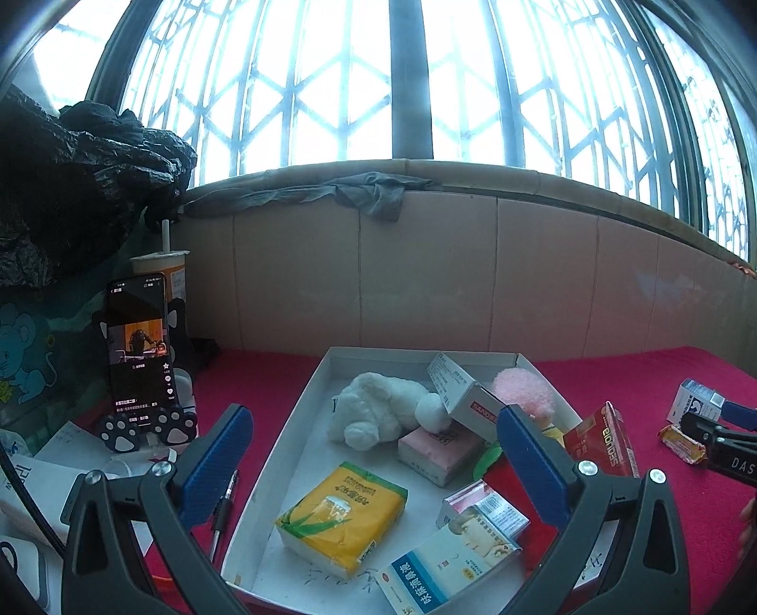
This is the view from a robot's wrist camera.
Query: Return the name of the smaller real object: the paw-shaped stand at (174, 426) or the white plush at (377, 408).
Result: paw-shaped stand
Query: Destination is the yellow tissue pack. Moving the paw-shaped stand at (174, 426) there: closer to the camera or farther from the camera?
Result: closer
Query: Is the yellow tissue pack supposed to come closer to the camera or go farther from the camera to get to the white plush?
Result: farther
